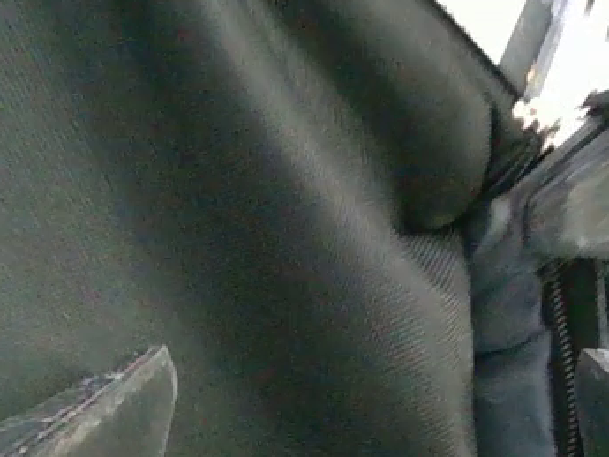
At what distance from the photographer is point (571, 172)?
0.153 metres

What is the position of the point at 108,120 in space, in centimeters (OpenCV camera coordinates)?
(-4.9, -2.7, 20.2)

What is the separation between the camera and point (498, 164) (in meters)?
0.227

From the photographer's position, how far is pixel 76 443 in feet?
0.346

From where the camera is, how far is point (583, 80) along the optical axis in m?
0.564

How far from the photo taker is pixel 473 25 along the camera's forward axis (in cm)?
49.8

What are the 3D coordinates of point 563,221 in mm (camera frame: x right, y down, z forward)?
(54, -1, 153)

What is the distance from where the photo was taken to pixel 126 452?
126mm

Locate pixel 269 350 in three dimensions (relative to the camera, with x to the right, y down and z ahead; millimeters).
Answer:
(-9, 33, 204)

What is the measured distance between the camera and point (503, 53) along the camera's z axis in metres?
0.519

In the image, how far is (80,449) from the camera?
0.352 ft

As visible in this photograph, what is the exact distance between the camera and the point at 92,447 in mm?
111
